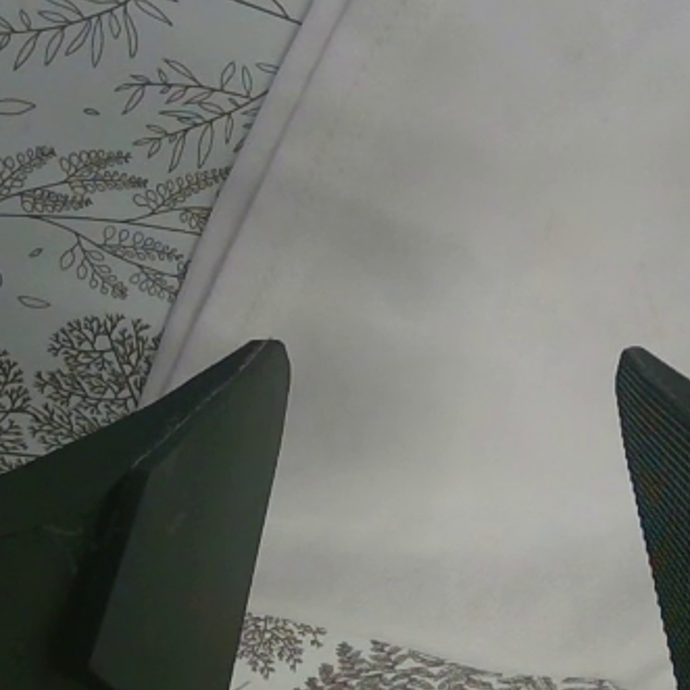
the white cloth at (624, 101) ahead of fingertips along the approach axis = 7.9 centimetres
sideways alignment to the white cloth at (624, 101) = right: 4.3 centimetres
